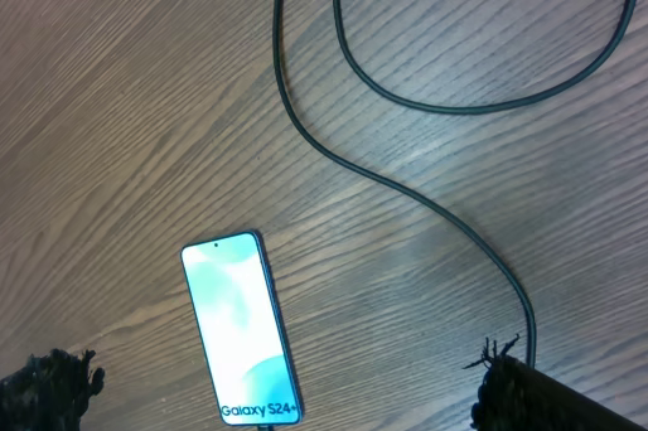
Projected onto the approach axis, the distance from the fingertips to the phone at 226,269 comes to 8.6 inches.
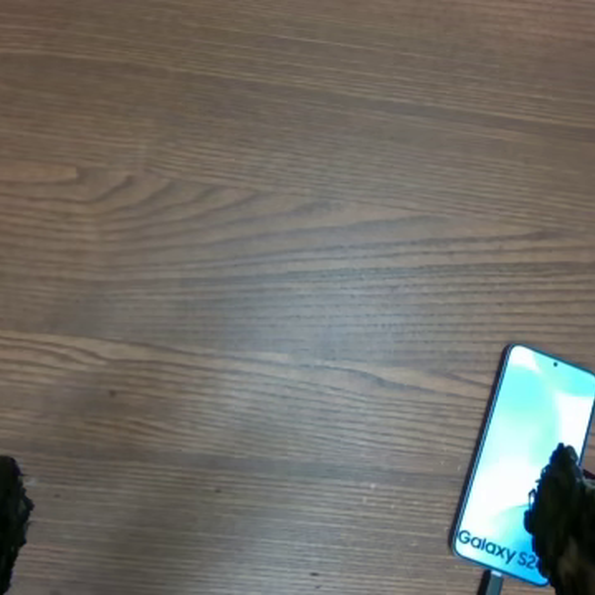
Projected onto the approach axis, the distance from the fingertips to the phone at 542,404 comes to 9.9 inches.
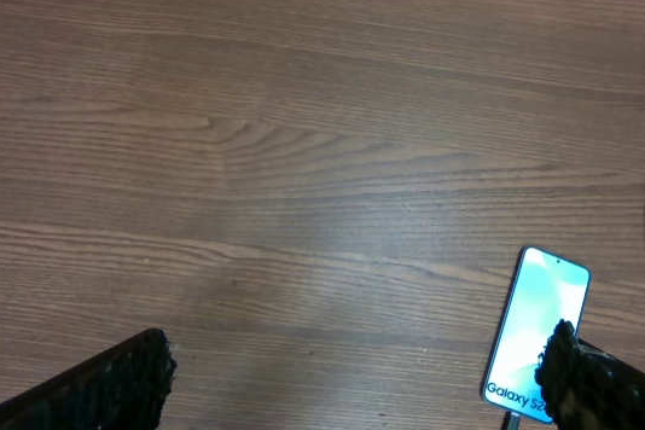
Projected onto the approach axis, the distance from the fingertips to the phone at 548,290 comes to 9.9 inches.
